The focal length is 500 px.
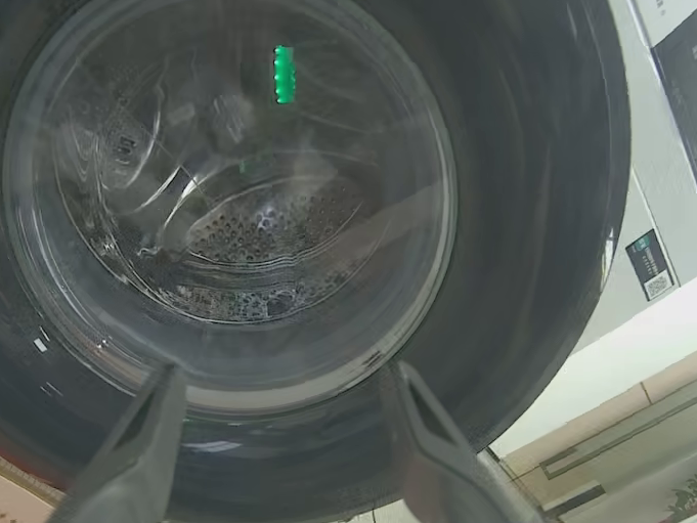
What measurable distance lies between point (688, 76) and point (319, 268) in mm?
261

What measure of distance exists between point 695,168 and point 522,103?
15.1cm

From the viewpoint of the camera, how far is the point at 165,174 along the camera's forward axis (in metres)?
0.338

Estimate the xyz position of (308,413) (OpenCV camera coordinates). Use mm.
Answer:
(-29, 115, 372)

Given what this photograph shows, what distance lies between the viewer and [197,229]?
0.360 meters

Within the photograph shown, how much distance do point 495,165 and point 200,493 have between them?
0.985ft

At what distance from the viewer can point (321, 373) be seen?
38.2 cm

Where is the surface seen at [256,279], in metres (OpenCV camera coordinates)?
(-0.070, 0.015, 0.381)

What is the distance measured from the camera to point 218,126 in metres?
0.330

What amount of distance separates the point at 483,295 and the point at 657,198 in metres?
0.136

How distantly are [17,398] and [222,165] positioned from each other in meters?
0.210

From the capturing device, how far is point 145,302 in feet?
1.194

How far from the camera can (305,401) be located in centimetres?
37.5

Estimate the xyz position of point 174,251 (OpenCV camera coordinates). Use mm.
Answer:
(-128, -7, 362)

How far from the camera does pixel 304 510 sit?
0.353 m

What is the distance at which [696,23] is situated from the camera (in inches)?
12.94

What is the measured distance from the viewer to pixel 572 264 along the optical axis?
32.7 centimetres

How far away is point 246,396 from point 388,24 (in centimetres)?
26.8
